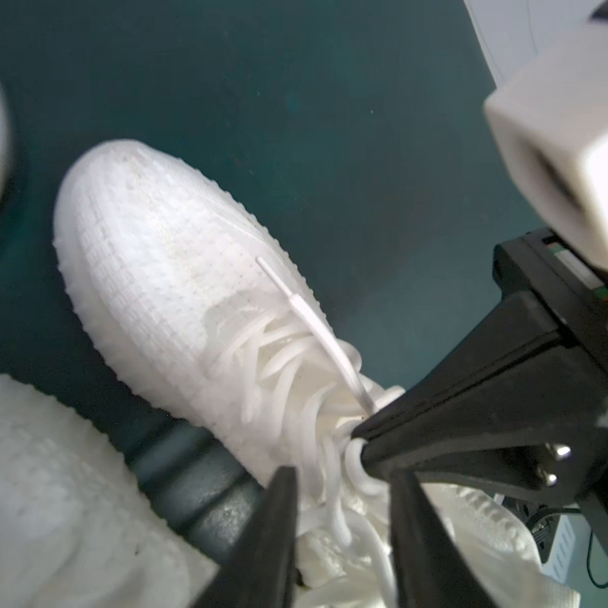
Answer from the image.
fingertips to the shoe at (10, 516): 0.092 metres
